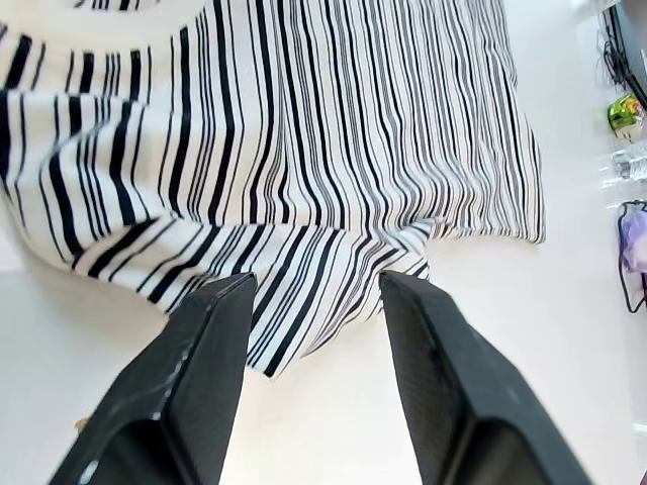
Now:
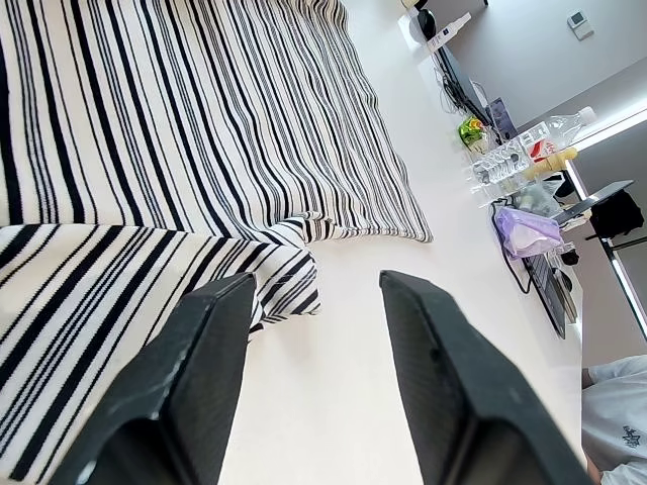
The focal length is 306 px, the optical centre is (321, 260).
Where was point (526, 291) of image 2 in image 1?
[633, 310]
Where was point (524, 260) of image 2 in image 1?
[643, 275]
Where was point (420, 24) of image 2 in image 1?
out of view
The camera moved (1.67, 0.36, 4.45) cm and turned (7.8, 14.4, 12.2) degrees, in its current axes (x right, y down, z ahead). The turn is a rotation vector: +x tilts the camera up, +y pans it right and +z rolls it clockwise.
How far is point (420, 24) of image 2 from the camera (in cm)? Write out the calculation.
Same point in image 1: out of view, so can't triangulate
Estimated depth ≈ 87.4 cm
